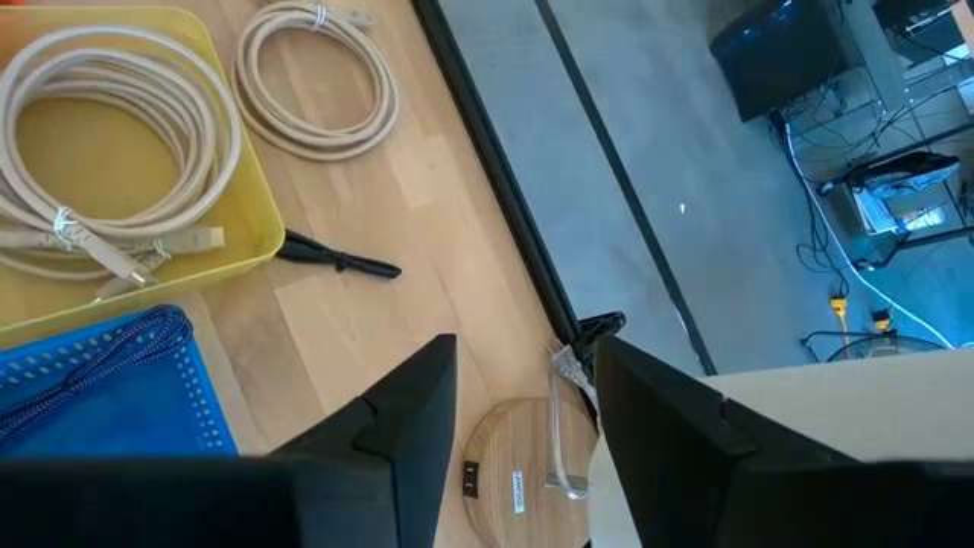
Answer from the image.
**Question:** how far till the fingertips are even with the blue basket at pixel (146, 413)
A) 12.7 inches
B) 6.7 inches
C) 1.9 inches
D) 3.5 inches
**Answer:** B) 6.7 inches

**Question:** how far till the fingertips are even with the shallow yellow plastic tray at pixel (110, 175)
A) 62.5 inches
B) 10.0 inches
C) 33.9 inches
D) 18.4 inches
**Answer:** B) 10.0 inches

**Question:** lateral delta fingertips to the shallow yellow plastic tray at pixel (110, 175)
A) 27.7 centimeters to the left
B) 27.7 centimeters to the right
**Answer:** A) 27.7 centimeters to the left

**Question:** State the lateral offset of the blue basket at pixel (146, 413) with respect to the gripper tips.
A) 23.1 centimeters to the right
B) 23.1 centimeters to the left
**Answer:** B) 23.1 centimeters to the left

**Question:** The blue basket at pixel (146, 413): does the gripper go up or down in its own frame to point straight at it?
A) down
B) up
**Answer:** A) down

